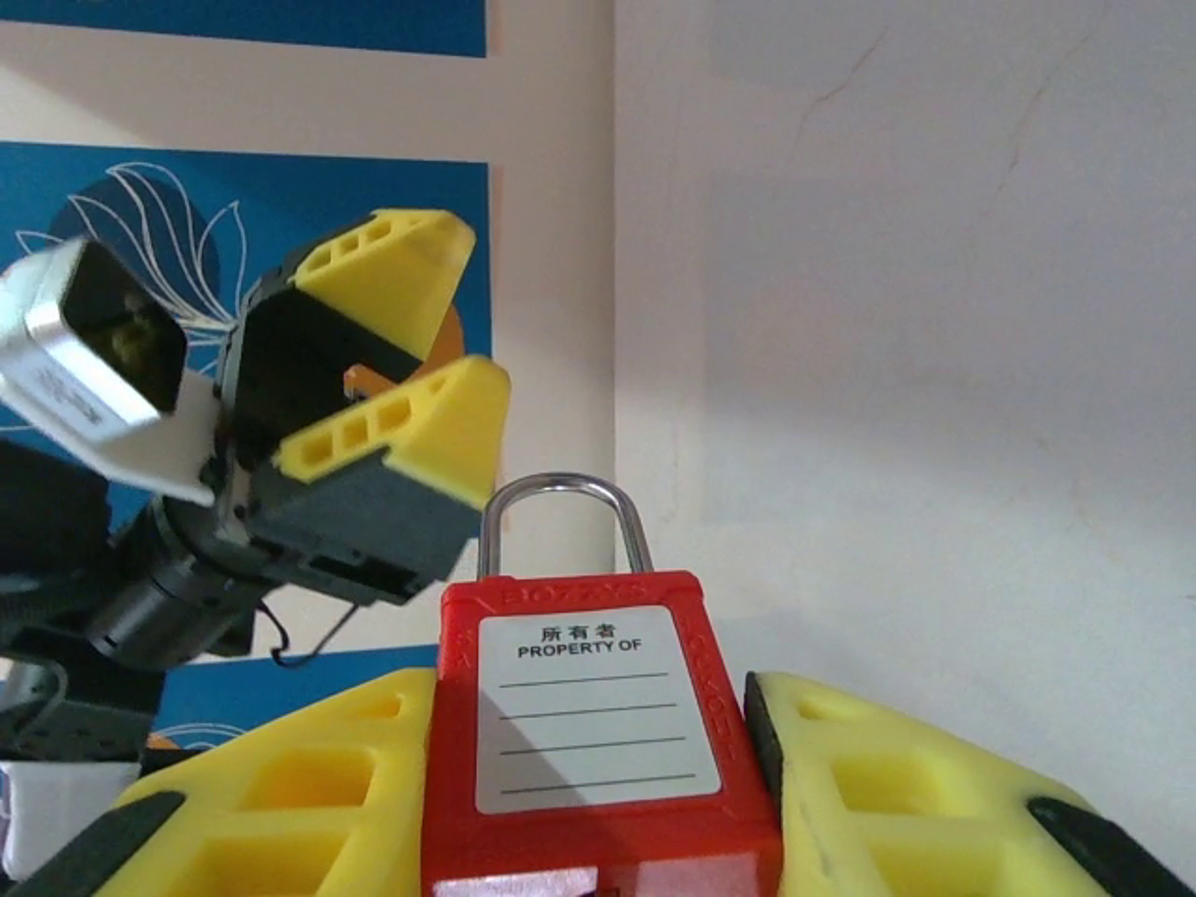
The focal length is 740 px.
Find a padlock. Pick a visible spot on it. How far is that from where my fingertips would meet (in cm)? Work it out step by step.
Where the fingertips would meet: pixel (604, 711), depth ≈ 9.4 cm
Padlock: pixel (591, 765), depth ≈ 8.1 cm
Ahead = object depth − fingertip depth = 8.1 − 9.4 = -1.3 cm
Right of the fingertips ≈ -0.2 cm
Down from the fingertips ≈ 0.1 cm
Straight-line distance = √(ahead² + right² + down²) = √((-1.3)² + (-0.2)² + 0.1²) = 1.3 cm
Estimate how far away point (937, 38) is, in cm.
28.4
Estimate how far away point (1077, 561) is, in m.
0.23
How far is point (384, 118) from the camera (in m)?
0.76
